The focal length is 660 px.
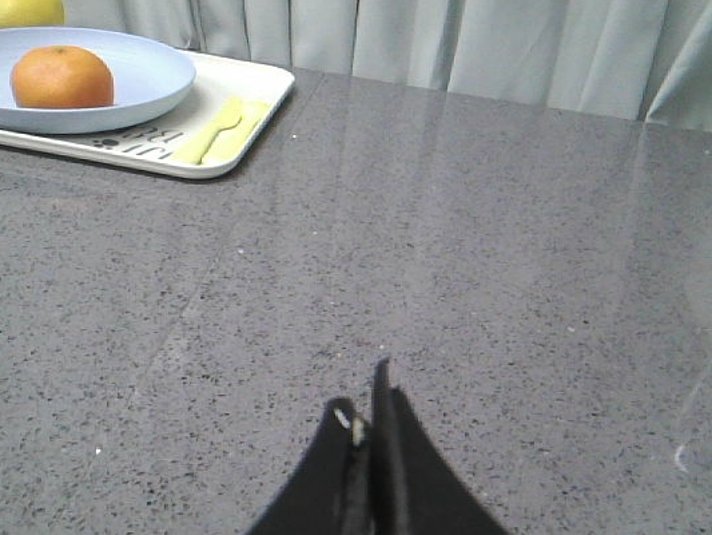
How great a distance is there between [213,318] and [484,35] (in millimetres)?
501

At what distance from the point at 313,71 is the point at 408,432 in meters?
0.709

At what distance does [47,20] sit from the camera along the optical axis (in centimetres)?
67.7

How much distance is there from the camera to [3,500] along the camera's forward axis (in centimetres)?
26.1

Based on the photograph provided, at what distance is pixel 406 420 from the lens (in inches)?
3.99

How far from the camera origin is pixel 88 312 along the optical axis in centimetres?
35.8

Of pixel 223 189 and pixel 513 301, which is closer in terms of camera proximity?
pixel 513 301

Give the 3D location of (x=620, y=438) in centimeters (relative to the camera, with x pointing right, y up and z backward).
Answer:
(13.1, -8.4, -32.8)

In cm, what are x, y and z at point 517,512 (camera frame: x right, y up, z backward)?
(6.9, -10.5, -28.4)

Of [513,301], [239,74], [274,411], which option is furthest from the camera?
[239,74]

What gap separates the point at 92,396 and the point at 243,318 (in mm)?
90

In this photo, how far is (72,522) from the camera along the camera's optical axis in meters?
0.256

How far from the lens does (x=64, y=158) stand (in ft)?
1.654

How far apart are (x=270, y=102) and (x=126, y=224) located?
0.842 feet

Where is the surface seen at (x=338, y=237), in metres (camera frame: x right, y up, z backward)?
(-0.012, 0.021, -0.457)

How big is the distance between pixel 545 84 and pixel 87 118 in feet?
1.609

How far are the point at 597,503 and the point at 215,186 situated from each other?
1.103 ft

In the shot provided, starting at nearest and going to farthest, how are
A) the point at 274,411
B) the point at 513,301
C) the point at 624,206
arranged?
the point at 274,411 → the point at 513,301 → the point at 624,206

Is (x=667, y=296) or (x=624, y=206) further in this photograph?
(x=624, y=206)

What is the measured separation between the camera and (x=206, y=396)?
0.318 m

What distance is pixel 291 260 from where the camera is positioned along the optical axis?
0.425m

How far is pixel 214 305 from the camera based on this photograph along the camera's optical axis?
376 millimetres

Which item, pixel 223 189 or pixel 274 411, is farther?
pixel 223 189
